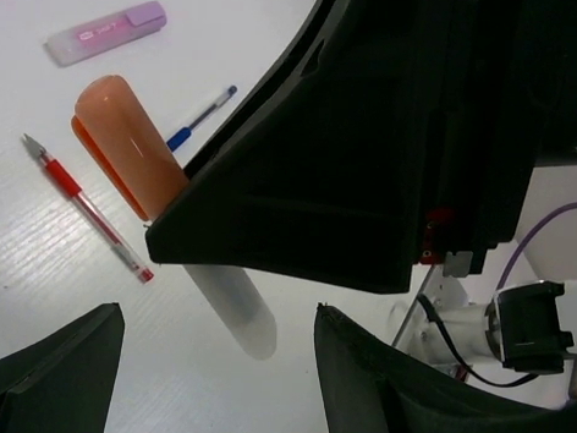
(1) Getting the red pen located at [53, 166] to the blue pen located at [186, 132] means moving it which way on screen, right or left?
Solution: right
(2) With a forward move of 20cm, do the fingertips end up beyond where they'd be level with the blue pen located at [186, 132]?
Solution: no
